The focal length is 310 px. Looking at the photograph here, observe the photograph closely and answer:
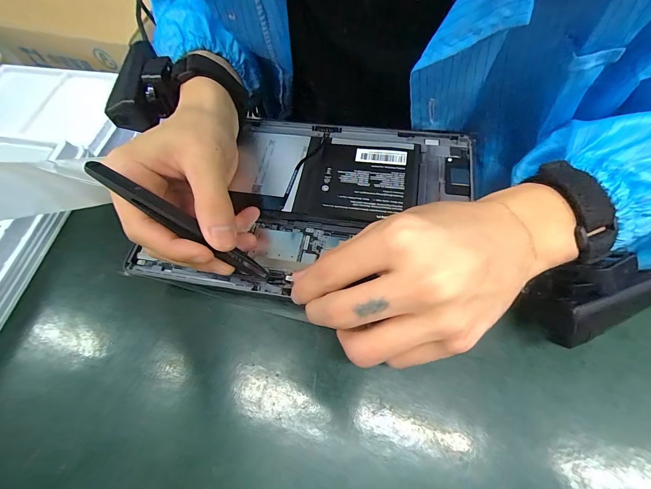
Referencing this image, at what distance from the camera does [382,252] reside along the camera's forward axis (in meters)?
0.147

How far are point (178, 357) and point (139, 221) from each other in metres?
0.313

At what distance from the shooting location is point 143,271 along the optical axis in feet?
0.762

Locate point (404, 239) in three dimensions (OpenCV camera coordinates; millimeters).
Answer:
(36, -2, 140)

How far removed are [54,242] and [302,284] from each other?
0.260 m

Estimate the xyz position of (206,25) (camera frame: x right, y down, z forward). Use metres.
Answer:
(-0.101, -0.185, 0.264)

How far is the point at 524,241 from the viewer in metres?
0.170

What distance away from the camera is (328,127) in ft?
0.954

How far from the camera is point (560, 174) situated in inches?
7.30

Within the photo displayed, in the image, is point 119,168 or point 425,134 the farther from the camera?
point 425,134

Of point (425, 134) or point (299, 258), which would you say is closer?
point (299, 258)

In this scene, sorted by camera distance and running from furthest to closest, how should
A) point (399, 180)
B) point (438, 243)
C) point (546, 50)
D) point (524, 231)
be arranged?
point (399, 180), point (546, 50), point (524, 231), point (438, 243)

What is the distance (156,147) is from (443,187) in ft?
0.692

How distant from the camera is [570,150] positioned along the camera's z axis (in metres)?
0.211

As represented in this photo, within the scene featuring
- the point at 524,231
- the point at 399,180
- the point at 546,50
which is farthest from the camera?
the point at 399,180

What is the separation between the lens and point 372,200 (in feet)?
0.827

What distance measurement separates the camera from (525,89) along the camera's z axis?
0.226 metres

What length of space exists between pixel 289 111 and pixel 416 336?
29.7 centimetres

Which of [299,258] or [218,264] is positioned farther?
[299,258]

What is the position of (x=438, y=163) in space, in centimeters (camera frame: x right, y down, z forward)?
(9.7, -6.9, 26.6)

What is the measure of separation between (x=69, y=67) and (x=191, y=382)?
67.9 cm

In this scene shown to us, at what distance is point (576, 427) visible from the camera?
198 millimetres

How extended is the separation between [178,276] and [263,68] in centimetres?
21.3
